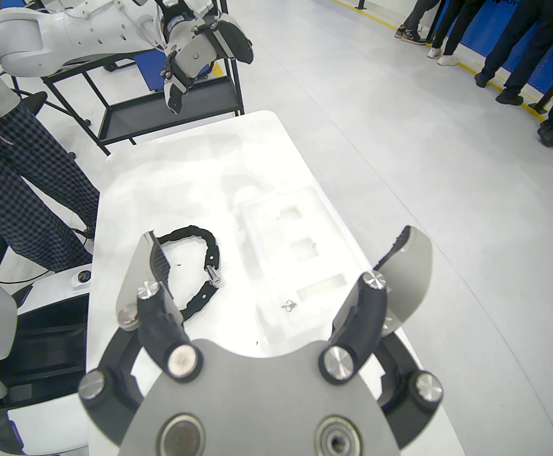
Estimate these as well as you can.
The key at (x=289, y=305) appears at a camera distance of 37.9cm.
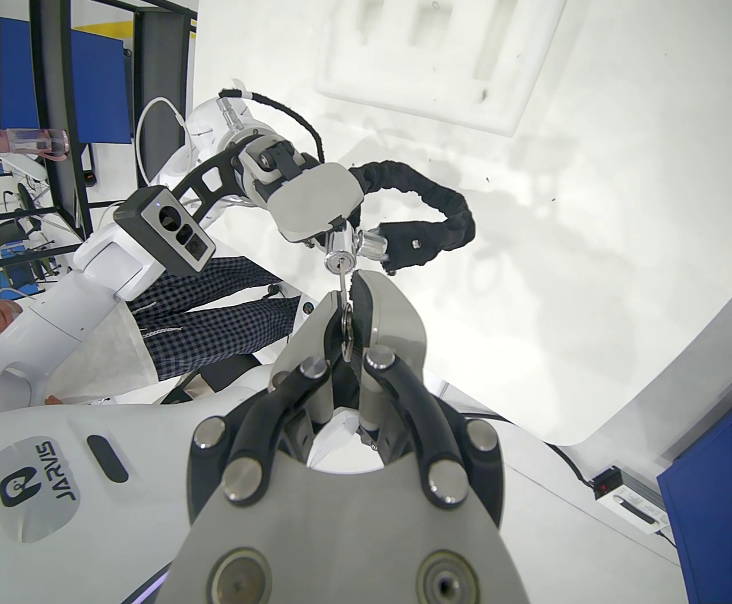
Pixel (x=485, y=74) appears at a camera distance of 31.6cm.
